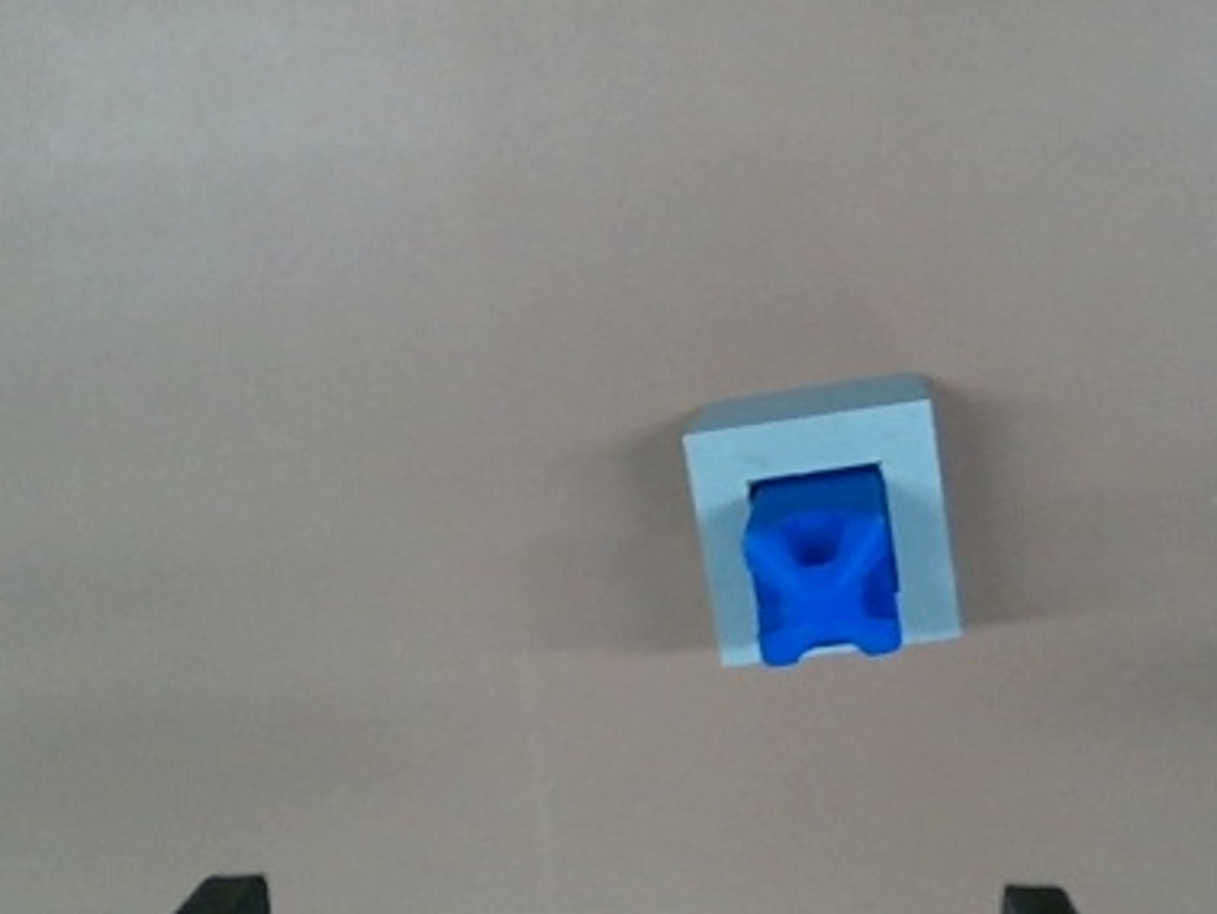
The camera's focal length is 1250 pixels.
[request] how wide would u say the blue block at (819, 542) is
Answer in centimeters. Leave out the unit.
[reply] 4.6
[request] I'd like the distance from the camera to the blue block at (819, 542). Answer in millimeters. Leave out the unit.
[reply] 407
